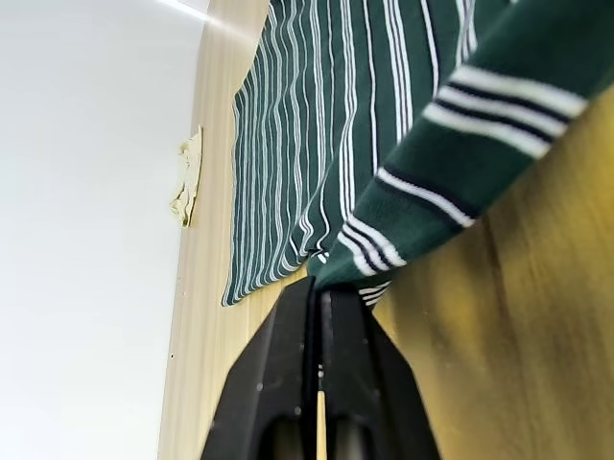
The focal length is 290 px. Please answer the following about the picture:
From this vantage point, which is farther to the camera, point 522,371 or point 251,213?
point 251,213

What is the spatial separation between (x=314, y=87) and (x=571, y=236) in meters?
0.183

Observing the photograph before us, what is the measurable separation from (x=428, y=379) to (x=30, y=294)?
72.9 centimetres

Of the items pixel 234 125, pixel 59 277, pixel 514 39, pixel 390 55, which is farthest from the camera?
pixel 59 277

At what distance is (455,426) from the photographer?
109 mm

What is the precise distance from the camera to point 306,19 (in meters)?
0.227

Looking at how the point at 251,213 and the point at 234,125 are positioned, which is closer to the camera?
the point at 251,213

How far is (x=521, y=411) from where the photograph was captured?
0.091 meters

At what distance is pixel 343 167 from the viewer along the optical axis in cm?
14.8

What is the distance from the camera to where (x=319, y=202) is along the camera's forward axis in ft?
0.534

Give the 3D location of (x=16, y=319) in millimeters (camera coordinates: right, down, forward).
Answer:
(-547, 128, 532)

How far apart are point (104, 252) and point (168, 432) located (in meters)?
0.399

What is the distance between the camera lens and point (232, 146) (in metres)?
0.402

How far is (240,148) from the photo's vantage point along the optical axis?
1.213 feet

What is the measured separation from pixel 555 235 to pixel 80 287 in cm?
75.9

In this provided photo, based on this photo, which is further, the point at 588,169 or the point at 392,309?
the point at 392,309

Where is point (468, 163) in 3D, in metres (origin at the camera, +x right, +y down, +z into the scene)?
(0.043, -0.024, 0.079)

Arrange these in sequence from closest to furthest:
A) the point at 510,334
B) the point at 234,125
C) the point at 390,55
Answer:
the point at 510,334, the point at 390,55, the point at 234,125

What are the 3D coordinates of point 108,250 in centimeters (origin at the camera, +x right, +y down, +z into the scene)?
(-45.0, 0.0, 64.6)

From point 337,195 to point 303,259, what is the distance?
2.04 inches

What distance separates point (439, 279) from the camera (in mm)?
118

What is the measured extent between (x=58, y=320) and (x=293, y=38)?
65.8 centimetres

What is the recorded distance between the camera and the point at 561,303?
0.087 meters
